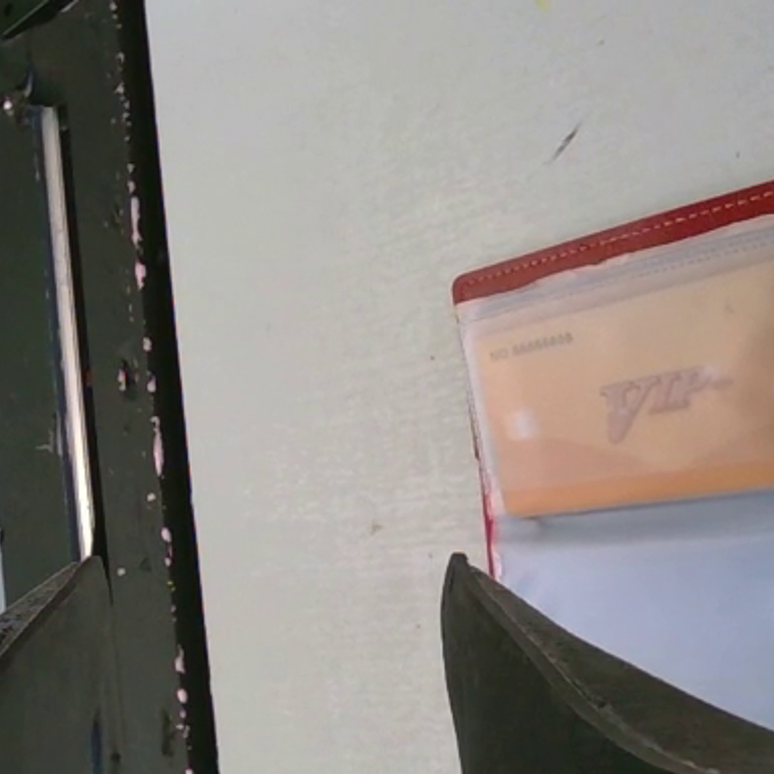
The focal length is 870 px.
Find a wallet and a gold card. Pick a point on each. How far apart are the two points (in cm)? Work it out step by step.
Wallet: pixel (661, 344), depth: about 22.6 cm
Gold card: pixel (649, 403), depth: about 23.0 cm
Offset across the image: about 1.5 cm
Depth offset = 23.0 - 22.6 = 0.4 cm
Total distance = sqrt(offset across the image^2 + depth offset^2) = sqrt(1.5^2 + 0.4^2) = 1.6 cm
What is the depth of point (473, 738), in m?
0.12
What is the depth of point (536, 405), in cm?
25.0
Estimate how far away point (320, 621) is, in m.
0.32
